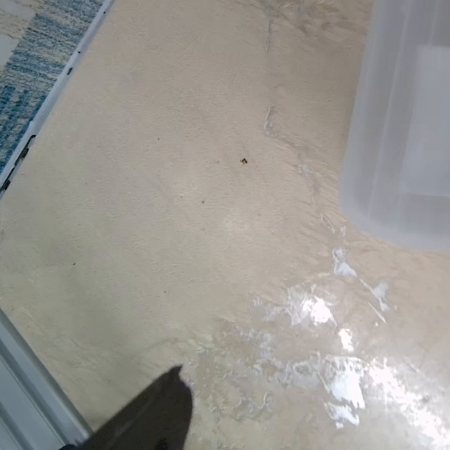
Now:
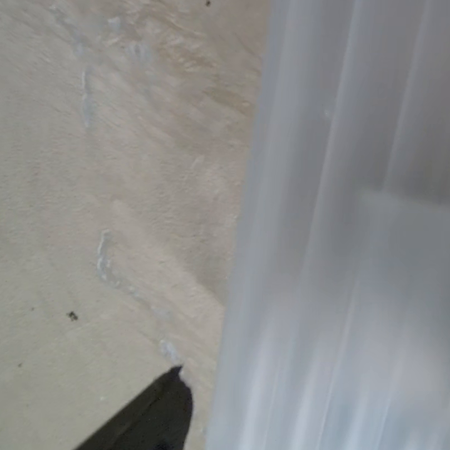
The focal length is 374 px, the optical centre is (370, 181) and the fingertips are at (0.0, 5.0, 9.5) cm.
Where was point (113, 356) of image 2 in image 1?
[268, 182]
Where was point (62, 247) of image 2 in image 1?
[242, 120]
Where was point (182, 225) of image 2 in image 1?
[317, 94]
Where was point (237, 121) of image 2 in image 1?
[351, 35]
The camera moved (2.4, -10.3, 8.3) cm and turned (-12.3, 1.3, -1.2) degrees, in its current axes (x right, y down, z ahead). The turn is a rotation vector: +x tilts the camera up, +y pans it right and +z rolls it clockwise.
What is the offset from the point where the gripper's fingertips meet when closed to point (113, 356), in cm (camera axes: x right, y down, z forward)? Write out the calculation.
In image 1: (268, 182)
Lens distortion: small
With the camera's turn undone = (268, 182) rotated by (12.3, -1.3, 1.2) degrees = (257, 98)
Shift in y = 98 - 356 = -258 px
Pixels from centre = 98 - 181 = -83 px
Depth = (focal length × move down - pixels from centre × move ahead) / shift = (374 × (-10.3) - (-83) × 8.3) / (-258) = (-3852.2 - (-688.9)) / (-258) = -3163.3 / (-258) = 12.3 cm
Right of the camera ≈ -8.5 cm
Down from the camera ≈ 5.4 cm
Offset = (right, down, depth) - fingertips = (-8.5, 5.4, 12.3) - (0.0, 5.0, 9.5) = (-8.5, 0.4, 2.8) cm
Between the fingers? no
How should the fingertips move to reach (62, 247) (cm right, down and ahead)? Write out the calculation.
In image 1: (242, 120)
Lens distortion: small
With the camera's turn undone = (242, 120) rotated by (12.3, -1.3, 1.2) degrees = (226, 29)
Shift in y = 29 - 247 = -218 px
Pixels from centre = 29 - 181 = -152 px
Depth = (focal length × move down - pixels from centre × move ahead) / shift = (374 × (-10.3) - (-152) × 8.3) / (-218) = (-3852.2 - (-1261.6)) / (-218) = -2590.6 / (-218) = 11.9 cm
Right of the camera = (x - centre x) × depth / focal length = (62 - 370) × 11.9 / 374 = -9.8 cm
Down from the camera = (y - centre y) × depth / focal length = (247 - 181) × 11.9 / 374 = 2.1 cm
Offset = (right, down, depth) - fingertips = (-9.8, 2.1, 11.9) - (0.0, 5.0, 9.5) = (-9.8, -2.9, 2.4) cm
Between the fingers? no
